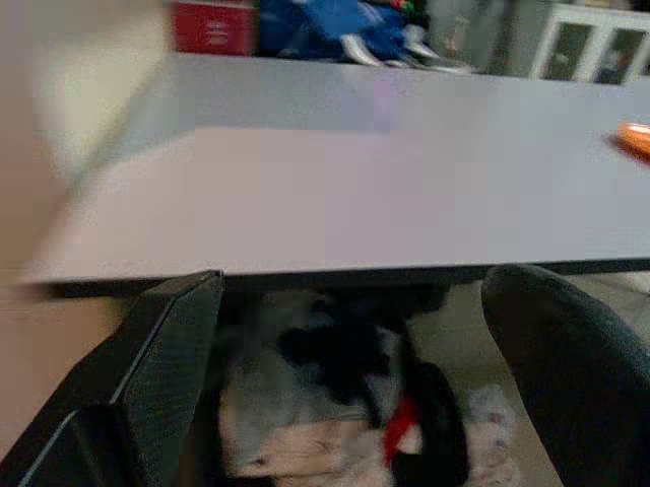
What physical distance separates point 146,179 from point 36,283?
133 mm

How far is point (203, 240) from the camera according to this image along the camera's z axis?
0.28m

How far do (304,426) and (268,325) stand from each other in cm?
21.7

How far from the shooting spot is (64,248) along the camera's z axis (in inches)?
10.21

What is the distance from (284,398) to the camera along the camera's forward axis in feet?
2.19

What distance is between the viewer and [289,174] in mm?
372

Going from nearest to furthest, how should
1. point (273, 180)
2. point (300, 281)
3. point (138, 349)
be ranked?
point (138, 349), point (300, 281), point (273, 180)

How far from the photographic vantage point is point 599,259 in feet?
0.97

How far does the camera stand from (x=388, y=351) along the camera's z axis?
0.80 m

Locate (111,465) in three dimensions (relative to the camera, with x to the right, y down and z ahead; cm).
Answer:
(-3.2, 3.3, 6.1)

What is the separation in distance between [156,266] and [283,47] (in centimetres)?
80.3

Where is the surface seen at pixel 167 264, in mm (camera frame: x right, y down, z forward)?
(-100, 13, 256)

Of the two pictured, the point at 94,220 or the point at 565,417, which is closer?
the point at 565,417

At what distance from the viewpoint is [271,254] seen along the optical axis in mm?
271

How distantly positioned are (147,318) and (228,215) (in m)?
0.24

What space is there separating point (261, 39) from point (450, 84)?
0.43m

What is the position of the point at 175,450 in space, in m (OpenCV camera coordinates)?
(-0.028, 0.038, 0.074)

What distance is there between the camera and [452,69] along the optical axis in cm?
84.7

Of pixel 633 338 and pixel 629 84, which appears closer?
pixel 633 338

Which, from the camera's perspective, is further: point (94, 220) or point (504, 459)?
point (504, 459)

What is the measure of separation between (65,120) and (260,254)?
0.698 ft

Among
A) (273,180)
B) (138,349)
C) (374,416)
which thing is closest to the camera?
(138,349)

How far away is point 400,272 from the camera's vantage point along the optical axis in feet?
0.88
